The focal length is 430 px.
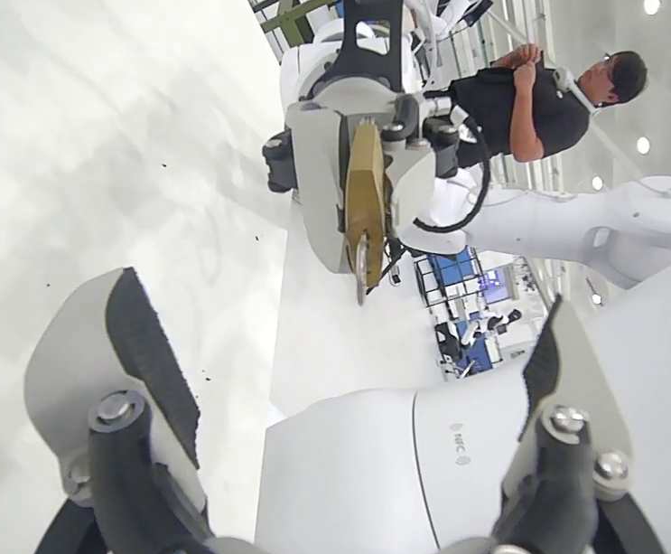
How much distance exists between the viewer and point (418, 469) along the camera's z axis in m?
0.377

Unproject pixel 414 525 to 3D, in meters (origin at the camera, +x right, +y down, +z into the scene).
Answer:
(0.067, 0.213, 0.355)

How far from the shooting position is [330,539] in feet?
1.217

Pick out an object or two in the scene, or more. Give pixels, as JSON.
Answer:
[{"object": "key", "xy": [360, 268]}]

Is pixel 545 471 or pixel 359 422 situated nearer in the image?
pixel 545 471

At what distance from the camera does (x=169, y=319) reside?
0.264 metres

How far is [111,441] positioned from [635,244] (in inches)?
22.80

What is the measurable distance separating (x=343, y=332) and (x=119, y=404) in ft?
8.821

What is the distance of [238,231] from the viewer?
38.2cm

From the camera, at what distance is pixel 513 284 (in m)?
5.174

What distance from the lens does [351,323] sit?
9.675ft

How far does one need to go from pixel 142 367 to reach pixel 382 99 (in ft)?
0.575

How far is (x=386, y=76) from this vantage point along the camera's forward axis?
10.08 inches

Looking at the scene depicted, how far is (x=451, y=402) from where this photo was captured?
41.6 cm

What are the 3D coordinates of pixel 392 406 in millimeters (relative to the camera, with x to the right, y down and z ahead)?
(58, 132, 436)

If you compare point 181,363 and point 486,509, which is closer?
point 181,363

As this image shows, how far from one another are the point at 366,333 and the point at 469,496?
286.9cm

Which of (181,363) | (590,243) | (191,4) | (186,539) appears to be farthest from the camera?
(590,243)
